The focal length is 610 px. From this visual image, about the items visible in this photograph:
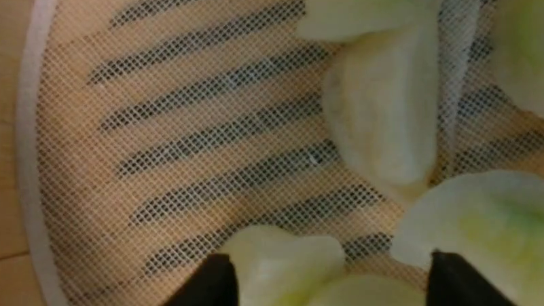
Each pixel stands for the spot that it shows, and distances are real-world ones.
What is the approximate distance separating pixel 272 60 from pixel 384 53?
34 mm

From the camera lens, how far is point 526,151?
0.156 metres

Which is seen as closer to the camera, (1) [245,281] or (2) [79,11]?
(1) [245,281]

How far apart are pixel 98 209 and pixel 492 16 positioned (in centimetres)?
11.7

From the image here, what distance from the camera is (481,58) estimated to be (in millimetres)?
159

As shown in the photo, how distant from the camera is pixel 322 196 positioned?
16.4cm

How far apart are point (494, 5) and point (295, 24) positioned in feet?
0.175

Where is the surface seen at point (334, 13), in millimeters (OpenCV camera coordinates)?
(16, -36, 155)

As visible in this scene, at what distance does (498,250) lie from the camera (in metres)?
0.140

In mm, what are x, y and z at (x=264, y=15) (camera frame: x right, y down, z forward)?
(-2, -38, 169)

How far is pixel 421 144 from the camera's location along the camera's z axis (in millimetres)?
146

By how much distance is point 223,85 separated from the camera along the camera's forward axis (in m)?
0.170

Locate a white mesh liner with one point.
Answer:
(186, 97)

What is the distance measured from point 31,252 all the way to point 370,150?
0.293 feet

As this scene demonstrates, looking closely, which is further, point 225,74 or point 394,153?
point 225,74

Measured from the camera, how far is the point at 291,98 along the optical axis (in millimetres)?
167

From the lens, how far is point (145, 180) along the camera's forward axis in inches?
6.68
